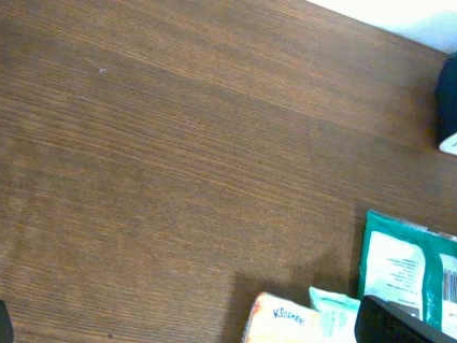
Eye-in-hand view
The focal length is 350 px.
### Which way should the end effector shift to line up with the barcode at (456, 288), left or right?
Right

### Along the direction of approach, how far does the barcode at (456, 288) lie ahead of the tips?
19.7 cm

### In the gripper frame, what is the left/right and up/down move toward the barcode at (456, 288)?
Right 26.9 cm / down 16.3 cm

